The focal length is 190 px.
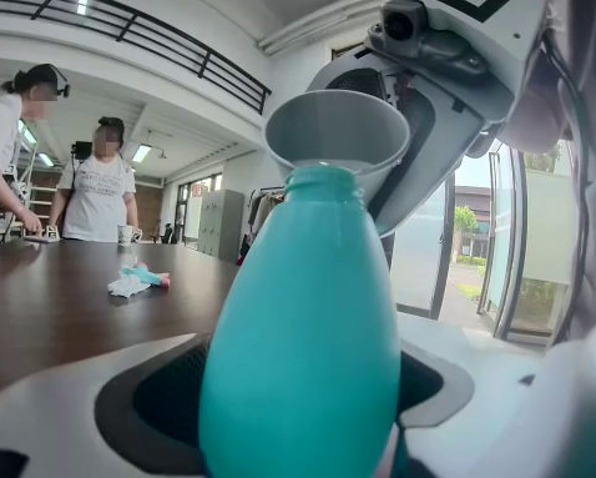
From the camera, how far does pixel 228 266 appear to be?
570mm

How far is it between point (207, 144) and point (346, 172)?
13.817 feet

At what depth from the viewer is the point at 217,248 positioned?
119.84 inches

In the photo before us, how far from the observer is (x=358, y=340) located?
59 mm

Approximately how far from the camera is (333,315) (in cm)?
6.1

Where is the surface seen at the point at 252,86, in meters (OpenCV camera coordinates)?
(-0.795, -2.762, 2.801)

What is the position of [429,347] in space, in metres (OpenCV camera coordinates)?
(0.182, 0.148, 0.209)

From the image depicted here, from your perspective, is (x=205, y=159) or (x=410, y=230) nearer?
(x=410, y=230)

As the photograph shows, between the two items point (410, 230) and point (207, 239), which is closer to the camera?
point (410, 230)

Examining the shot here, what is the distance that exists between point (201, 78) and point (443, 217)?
3749 millimetres

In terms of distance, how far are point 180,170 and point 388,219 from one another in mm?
6022

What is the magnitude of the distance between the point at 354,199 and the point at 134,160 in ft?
16.182

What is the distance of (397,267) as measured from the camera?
2.138 meters

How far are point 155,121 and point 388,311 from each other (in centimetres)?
389.6

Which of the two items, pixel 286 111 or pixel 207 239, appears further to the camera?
pixel 207 239

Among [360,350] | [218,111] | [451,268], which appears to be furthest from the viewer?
[218,111]

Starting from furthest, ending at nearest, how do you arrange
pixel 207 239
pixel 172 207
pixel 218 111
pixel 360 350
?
pixel 172 207, pixel 207 239, pixel 218 111, pixel 360 350

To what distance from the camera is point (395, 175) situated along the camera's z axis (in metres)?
0.091

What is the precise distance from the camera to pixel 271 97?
308.5cm

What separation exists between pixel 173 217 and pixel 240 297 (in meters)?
5.763

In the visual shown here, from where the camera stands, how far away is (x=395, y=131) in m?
0.085

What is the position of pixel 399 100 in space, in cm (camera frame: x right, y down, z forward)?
(6.6, -8.9, 9.7)

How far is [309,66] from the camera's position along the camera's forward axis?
265.6cm
